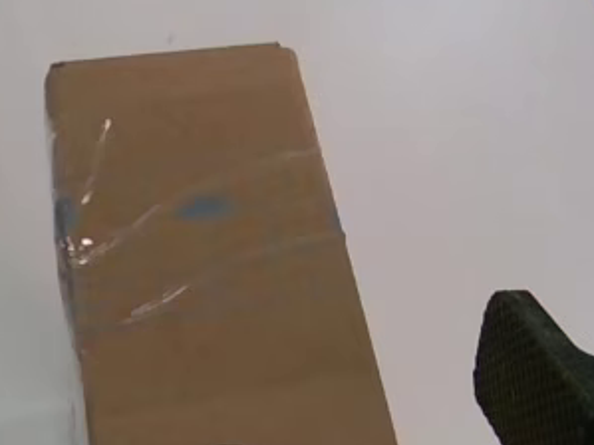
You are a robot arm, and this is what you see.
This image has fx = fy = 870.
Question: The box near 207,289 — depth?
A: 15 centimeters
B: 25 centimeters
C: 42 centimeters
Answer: A

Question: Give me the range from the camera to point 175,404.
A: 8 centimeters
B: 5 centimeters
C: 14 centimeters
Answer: C

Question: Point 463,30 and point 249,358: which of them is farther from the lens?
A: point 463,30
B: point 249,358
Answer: A

